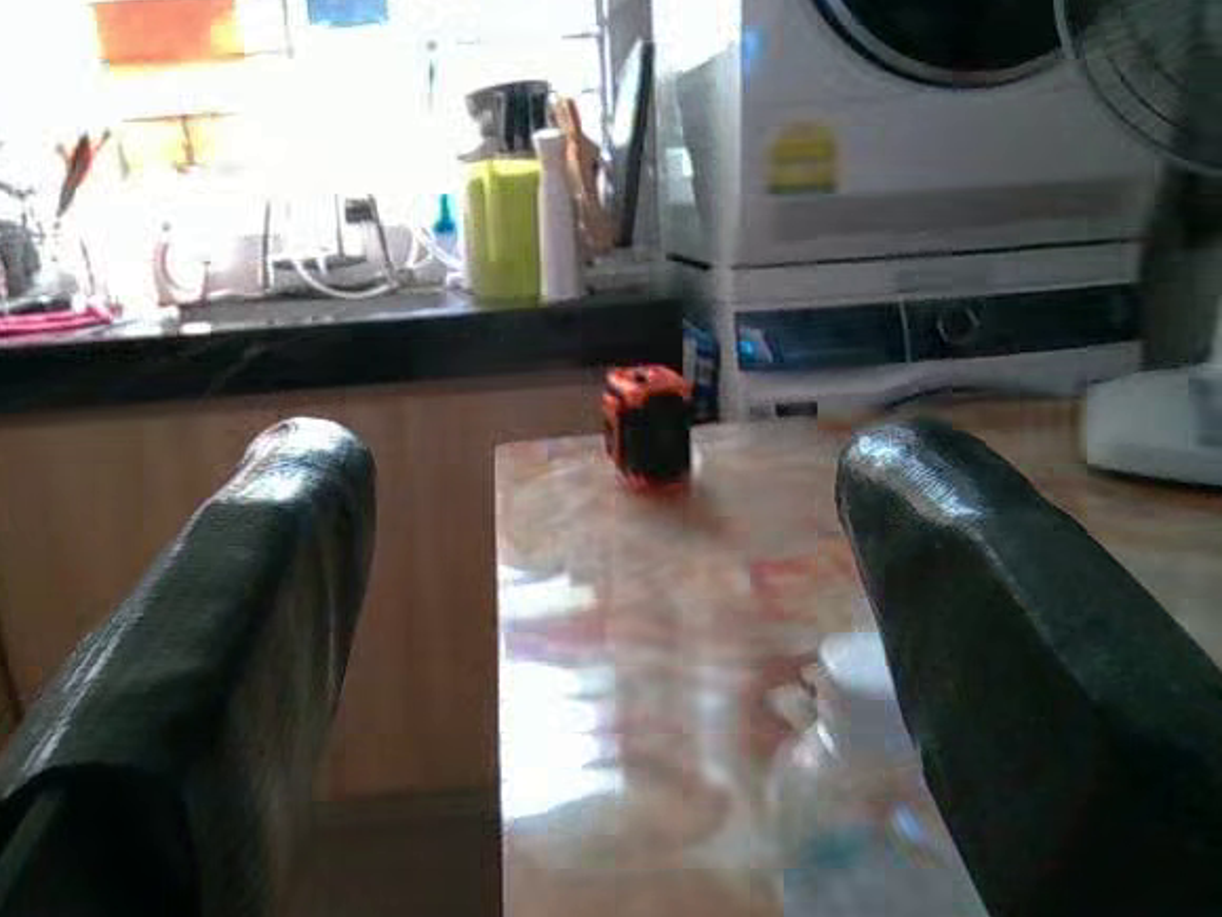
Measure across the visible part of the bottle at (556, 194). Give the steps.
Actual span ≈ 21.8 cm
Edges: (554, 129), (561, 299)
Span in pixels = √((561 - 554)² + (299 - 129)²) = 170 px
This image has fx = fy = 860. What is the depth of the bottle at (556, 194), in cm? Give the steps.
Distance = focal length × actual span / span in pixels = 860 × 21.8 / 170 = 110.3 cm
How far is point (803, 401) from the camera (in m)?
0.980
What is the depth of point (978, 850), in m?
0.074
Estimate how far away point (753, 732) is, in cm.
38.6
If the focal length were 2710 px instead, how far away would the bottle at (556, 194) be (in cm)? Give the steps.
Distance = focal length × actual span / span in pixels = 2710 × 21.8 / 170 = 347.5 cm
